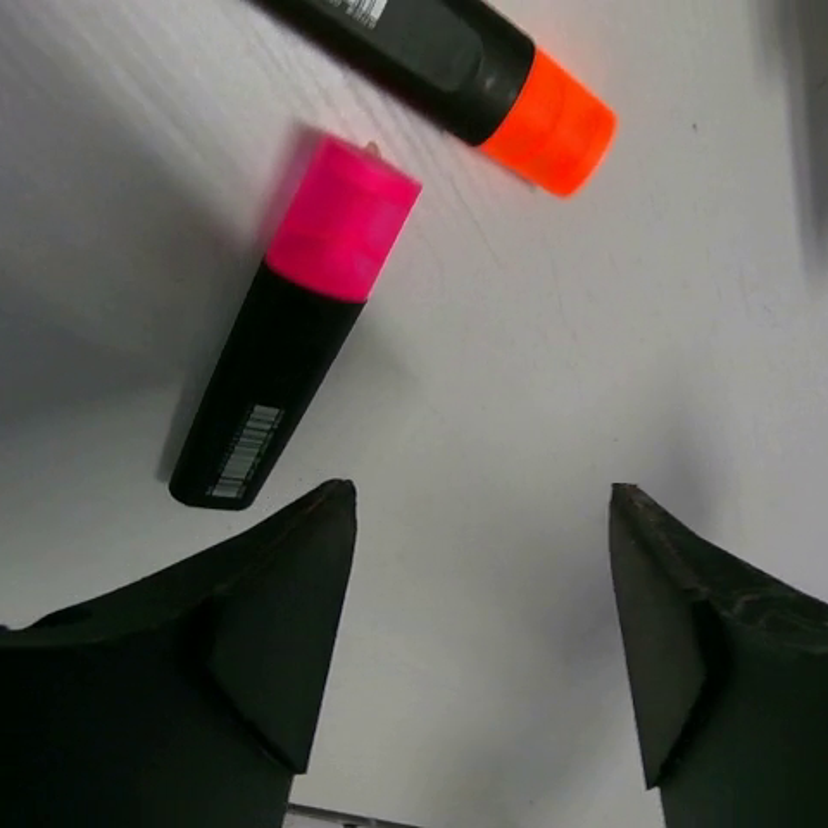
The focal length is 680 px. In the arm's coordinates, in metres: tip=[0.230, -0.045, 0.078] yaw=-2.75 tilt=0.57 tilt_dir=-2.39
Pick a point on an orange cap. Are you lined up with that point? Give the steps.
Orange cap: pixel (556, 133)
Spot straight below the gripper: (362, 348)
Gap right in the picture ~ 0.052 m
Gap up in the picture ~ 0.057 m
Picture right, in the arm's axes = (cos(yaw), sin(yaw)) = (cos(-2.75), sin(-2.75)) = (-0.924, -0.382)
Picture up, in the arm's axes = (-sin(yaw), cos(yaw)) = (0.382, -0.924)
Move = gap right * picture right + gap up * picture up = 0.052 * (-0.924, -0.382) + 0.057 * (0.382, -0.924) = (-0.026, -0.073) m
Target = tip + move = (0.230, -0.045) + (-0.026, -0.073) = (0.204, -0.118) m
Distance to move = sqrt((-0.026)**2 + (-0.073)**2) = 0.077 m
Lined up (within 0.02 m)? 0.077 >= 0.02, so no
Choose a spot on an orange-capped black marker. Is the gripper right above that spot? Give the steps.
Orange-capped black marker: pixel (449, 56)
Spot straight below the gripper: (362, 348)
Gap right in the picture ~ 0.024 m
Gap up in the picture ~ 0.077 m
Picture right, in the arm's axes = (cos(yaw), sin(yaw)) = (cos(-2.75), sin(-2.75)) = (-0.924, -0.382)
Picture up, in the arm's axes = (-sin(yaw), cos(yaw)) = (0.382, -0.924)
Move = gap right * picture right + gap up * picture up = 0.024 * (-0.924, -0.382) + 0.077 * (0.382, -0.924) = (0.007, -0.080) m
Target = tip + move = (0.230, -0.045) + (0.007, -0.080) = (0.237, -0.125) m
Distance to move = sqrt(0.007**2 + (-0.080)**2) = 0.080 m
Lined up (within 0.02 m)? 0.080 >= 0.02, so no
